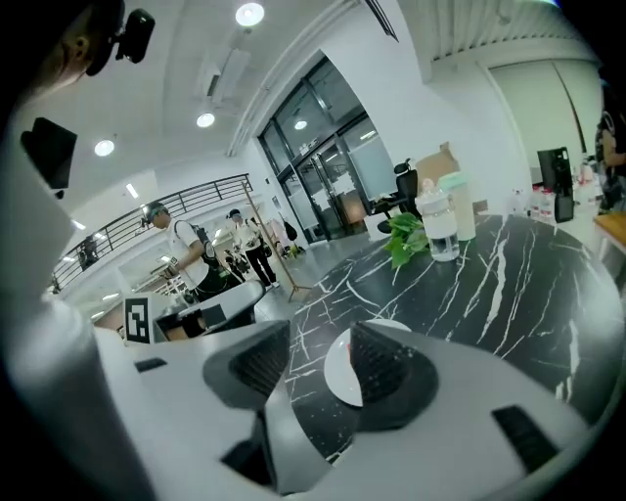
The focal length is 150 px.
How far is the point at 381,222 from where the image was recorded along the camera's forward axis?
2.101m

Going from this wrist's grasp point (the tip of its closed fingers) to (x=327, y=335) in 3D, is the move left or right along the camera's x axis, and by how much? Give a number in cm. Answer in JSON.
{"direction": "right", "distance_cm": 2.9}

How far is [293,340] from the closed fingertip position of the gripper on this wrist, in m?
0.274

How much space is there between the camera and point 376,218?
8.349 feet

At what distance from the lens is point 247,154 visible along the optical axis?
4447 mm

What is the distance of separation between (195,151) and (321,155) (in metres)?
4.363

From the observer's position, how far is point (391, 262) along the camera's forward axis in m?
0.446

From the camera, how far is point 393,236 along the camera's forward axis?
61.9cm

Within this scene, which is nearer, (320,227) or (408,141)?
(408,141)

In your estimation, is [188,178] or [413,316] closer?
[413,316]

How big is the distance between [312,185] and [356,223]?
1.683m

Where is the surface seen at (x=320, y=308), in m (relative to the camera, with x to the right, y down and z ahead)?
(0.010, 0.166, 0.399)

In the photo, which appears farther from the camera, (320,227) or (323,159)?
(320,227)

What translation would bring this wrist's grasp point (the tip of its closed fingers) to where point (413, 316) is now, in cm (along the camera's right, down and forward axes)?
(18.3, 6.9, 12.3)

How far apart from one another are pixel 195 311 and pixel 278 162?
534.2cm

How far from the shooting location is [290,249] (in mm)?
4580

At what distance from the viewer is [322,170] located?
3.712 metres

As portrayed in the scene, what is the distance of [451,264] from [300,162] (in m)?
4.481

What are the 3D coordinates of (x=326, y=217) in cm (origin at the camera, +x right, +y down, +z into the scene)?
(27.6, -95.2, 431.6)

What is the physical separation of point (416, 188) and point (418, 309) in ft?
5.996

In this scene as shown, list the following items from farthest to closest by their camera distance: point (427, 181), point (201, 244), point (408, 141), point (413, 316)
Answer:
point (408, 141)
point (201, 244)
point (427, 181)
point (413, 316)

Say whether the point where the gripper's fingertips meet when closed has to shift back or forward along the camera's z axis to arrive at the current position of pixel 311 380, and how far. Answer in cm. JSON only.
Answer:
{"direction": "forward", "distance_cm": 9.6}

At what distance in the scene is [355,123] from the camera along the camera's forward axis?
2675mm

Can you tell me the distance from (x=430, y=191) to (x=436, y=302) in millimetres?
247

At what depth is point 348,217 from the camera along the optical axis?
12.786 feet

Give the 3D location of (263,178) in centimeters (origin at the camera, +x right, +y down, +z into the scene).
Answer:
(-178.5, -238.8, 452.0)

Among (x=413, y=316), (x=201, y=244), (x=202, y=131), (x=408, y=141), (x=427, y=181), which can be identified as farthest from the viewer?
(x=202, y=131)
